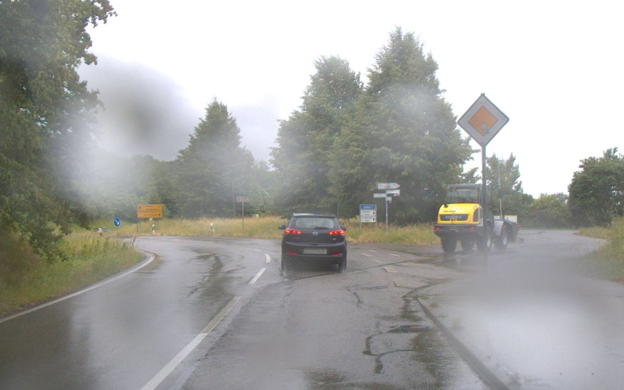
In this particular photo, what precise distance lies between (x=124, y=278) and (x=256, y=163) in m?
52.7

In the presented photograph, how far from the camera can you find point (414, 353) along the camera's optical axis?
7879 millimetres

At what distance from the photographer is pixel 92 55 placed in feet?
60.5

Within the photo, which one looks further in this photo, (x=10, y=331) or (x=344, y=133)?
(x=344, y=133)

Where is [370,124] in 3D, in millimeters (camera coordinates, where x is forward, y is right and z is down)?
(41268, 3467, -3976)

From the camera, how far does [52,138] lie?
55.3 ft

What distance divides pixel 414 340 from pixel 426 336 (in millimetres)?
420

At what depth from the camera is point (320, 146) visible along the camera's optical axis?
159ft

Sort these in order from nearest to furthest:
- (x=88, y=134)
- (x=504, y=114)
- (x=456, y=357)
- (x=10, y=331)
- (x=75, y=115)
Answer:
(x=456, y=357) < (x=10, y=331) < (x=504, y=114) < (x=75, y=115) < (x=88, y=134)

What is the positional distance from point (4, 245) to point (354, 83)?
37545 millimetres

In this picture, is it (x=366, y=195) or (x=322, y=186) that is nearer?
(x=366, y=195)

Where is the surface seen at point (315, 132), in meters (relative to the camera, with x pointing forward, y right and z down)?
(50.02, 0.20, -4.31)

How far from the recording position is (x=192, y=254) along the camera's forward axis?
2512cm

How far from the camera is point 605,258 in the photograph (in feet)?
58.2

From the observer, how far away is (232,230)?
4864 cm

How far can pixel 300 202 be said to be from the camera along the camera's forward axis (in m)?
49.3

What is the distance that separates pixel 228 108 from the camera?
69.5m

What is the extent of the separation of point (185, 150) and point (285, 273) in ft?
173

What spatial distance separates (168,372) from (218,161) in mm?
60807

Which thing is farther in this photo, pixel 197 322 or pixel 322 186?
pixel 322 186

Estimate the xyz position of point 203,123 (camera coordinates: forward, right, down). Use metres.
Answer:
(68.82, -10.72, -6.76)

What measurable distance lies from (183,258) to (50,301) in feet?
33.6

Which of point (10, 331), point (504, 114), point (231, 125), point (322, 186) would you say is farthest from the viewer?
point (231, 125)
